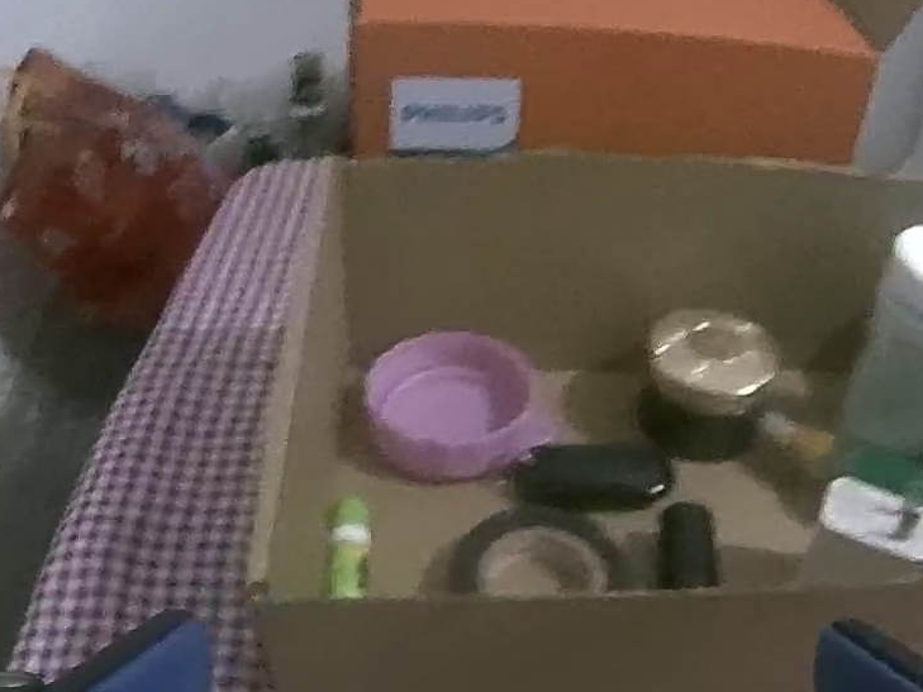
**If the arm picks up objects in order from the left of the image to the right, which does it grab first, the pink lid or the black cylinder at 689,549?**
the pink lid

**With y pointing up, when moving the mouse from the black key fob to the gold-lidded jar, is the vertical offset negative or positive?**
positive

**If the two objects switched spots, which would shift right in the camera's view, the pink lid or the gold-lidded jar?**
the pink lid

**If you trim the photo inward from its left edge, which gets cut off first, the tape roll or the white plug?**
the tape roll

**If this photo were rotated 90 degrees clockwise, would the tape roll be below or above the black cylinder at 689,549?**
above

